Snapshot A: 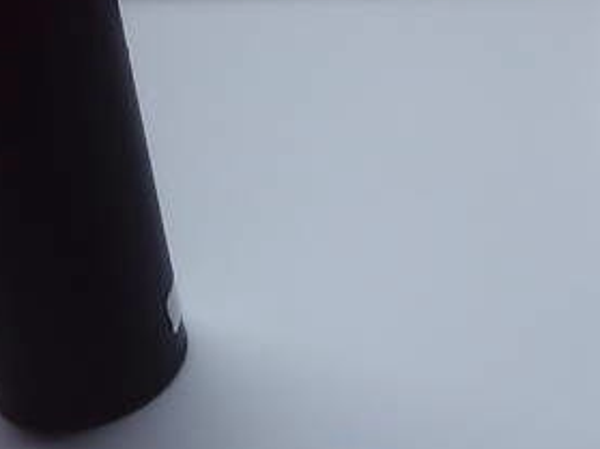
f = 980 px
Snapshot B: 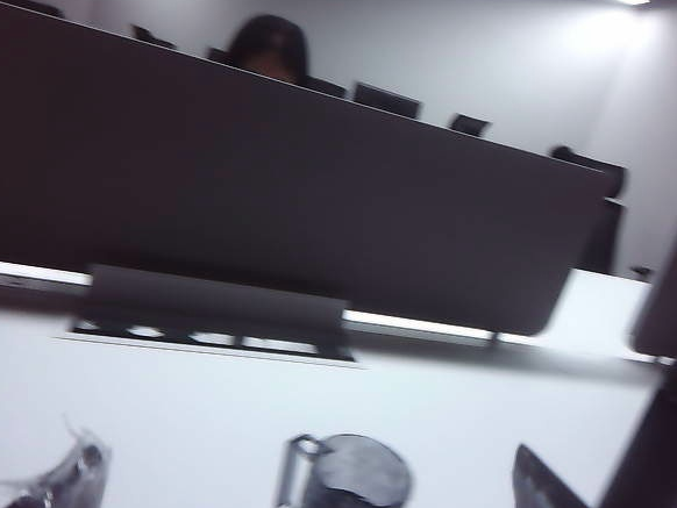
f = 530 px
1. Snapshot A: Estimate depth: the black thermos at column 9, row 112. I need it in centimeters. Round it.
The camera is 25 cm from the black thermos at column 9, row 112.
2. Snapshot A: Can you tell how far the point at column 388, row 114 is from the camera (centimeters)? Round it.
I'd say 47 cm.
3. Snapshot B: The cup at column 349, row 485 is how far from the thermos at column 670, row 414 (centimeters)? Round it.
The distance is about 29 cm.
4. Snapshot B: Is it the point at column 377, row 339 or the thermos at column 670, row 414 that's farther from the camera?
The point at column 377, row 339 is more distant.
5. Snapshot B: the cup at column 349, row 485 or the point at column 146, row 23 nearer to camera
The cup at column 349, row 485 is closer.
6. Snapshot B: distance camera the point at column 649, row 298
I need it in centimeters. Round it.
It's 102 cm away.
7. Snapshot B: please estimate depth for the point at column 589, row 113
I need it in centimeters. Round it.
I'd say 362 cm.
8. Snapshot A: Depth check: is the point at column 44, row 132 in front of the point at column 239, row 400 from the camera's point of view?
yes
